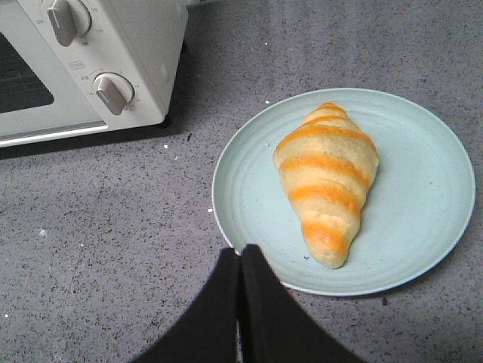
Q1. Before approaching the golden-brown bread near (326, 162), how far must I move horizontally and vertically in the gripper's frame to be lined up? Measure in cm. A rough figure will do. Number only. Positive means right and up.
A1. 6, -2

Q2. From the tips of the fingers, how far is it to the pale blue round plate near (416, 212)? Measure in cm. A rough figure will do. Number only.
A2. 21

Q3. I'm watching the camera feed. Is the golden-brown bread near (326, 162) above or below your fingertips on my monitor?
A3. above

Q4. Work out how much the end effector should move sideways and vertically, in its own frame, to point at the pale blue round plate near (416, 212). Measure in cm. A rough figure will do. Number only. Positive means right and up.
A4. 13, -6

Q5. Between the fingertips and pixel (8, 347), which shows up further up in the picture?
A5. the fingertips

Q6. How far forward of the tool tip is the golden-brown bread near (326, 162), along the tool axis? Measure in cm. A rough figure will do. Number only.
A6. 17

